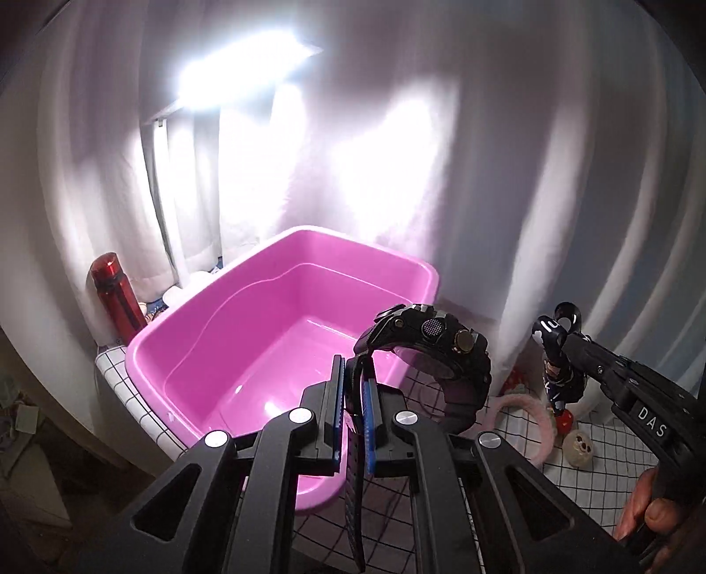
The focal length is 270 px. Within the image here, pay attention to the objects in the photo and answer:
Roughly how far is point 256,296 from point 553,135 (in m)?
0.472

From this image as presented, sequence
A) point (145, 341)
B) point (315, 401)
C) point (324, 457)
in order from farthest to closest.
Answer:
point (145, 341) > point (315, 401) > point (324, 457)

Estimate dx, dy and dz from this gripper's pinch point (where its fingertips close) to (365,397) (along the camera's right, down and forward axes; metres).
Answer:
(0.004, 0.002, -0.038)

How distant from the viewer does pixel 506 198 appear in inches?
13.23

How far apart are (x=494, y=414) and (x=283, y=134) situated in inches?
21.77

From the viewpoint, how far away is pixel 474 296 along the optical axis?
1.500 feet

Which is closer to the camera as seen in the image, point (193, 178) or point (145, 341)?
point (145, 341)

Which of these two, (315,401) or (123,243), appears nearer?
(315,401)

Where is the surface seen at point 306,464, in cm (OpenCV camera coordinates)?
(-1.3, 4.7, 6.5)

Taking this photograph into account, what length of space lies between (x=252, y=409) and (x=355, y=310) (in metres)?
0.240

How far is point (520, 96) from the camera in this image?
226 millimetres

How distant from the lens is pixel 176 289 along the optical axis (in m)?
0.526

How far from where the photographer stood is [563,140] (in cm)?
20.7

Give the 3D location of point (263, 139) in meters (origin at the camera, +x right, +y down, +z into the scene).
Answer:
(-0.182, -0.314, 0.460)

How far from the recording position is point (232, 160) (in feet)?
1.503

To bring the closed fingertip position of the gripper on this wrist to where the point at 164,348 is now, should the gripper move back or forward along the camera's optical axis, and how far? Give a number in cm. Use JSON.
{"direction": "forward", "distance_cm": 11.8}

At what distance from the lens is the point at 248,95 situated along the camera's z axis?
1.198 feet

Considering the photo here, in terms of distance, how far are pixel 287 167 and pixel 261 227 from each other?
13.7cm

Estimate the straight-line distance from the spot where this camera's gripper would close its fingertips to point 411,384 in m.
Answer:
0.342

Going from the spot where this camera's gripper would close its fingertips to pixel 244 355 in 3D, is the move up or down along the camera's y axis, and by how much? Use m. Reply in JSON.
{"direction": "down", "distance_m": 0.061}

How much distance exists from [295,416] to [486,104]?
381 millimetres

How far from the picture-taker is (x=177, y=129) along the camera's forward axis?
1.188 ft

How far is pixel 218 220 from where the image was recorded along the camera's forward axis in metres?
0.594

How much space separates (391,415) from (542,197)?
13.08 inches

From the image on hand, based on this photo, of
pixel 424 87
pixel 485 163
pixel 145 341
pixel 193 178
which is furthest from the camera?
pixel 193 178

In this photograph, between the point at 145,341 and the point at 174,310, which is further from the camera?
the point at 174,310

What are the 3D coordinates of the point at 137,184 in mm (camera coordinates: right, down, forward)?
(-397, -203, 349)
